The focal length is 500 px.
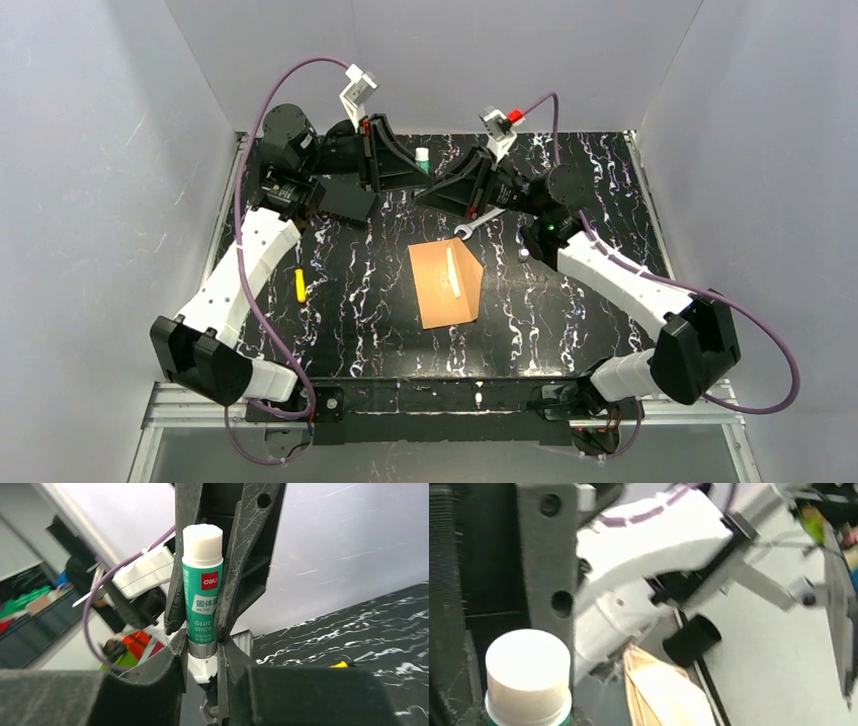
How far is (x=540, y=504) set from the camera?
0.165 metres

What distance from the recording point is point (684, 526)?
1.477 ft

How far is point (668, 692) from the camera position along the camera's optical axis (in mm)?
1081

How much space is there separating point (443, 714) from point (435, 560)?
0.049 m

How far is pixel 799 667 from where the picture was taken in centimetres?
281.6

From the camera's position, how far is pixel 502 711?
101 mm

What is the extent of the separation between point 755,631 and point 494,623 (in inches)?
118.25

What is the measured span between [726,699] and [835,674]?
0.618 m

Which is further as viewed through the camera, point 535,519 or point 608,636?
point 608,636

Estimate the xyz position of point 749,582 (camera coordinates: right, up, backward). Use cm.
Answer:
(18.2, 3.6, -95.5)

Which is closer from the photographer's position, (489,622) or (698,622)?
(489,622)

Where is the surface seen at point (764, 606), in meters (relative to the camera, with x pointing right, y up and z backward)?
(0.683, -0.019, -3.132)

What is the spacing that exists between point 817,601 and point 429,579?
0.925m

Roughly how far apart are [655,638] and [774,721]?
2.767 feet

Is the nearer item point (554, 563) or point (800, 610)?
point (554, 563)

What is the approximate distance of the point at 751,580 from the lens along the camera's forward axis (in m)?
0.954

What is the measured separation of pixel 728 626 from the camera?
3262mm

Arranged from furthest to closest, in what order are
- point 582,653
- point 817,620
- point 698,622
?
1. point 698,622
2. point 817,620
3. point 582,653

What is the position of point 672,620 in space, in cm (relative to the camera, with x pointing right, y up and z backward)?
(17.9, -11.1, -350.4)

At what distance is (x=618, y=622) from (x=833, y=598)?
51.2 centimetres

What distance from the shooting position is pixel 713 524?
1.542ft

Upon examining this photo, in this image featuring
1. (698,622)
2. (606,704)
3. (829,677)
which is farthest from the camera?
(698,622)

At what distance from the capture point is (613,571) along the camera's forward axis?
0.403 m
